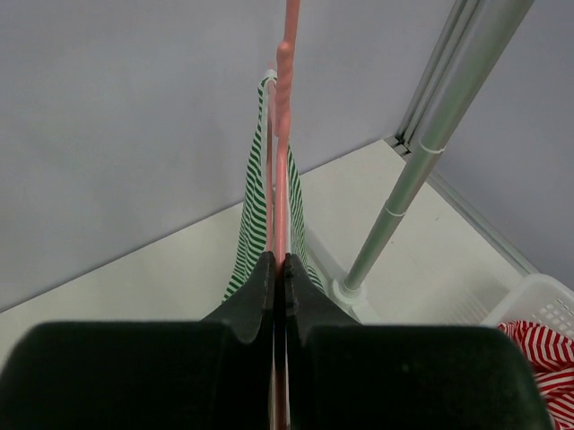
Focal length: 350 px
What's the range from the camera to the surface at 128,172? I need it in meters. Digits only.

0.452

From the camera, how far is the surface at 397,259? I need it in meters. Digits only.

0.613

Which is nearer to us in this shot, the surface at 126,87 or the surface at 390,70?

surface at 126,87

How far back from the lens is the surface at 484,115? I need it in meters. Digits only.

0.634

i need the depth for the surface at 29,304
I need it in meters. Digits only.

0.525

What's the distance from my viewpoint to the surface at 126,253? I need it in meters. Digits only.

0.581

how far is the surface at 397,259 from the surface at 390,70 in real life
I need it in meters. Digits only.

0.331

